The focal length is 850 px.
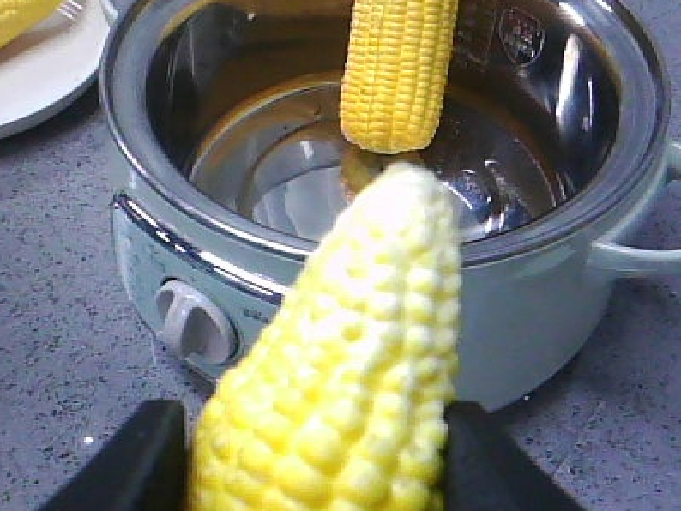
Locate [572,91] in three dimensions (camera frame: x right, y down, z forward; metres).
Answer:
(0.111, -0.078, 0.410)

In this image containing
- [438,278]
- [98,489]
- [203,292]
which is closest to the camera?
[98,489]

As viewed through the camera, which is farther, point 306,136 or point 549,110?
point 306,136

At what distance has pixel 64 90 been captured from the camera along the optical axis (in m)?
0.55

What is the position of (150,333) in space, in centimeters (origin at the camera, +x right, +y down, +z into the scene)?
(-9.7, 4.0, 43.4)

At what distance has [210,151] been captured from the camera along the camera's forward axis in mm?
443

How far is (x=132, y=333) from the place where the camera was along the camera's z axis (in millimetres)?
434

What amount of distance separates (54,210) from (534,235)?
29.8cm

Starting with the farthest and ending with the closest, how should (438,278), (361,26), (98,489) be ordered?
1. (361,26)
2. (438,278)
3. (98,489)

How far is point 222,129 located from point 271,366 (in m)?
0.35

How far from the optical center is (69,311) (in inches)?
17.42

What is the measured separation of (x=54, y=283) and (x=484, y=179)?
23.7 centimetres

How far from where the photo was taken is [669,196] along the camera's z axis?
0.51m

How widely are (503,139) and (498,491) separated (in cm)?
38.2

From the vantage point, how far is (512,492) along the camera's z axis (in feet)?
0.30

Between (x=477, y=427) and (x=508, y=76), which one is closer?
(x=477, y=427)

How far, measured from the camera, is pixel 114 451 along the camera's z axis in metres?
0.10

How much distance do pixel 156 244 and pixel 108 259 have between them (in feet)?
0.51

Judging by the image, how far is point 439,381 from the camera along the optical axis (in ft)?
0.38

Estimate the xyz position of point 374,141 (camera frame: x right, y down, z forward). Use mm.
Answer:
(18, -57, 426)

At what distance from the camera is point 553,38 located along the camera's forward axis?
416mm

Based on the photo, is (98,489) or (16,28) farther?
(16,28)

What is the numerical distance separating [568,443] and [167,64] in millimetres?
257
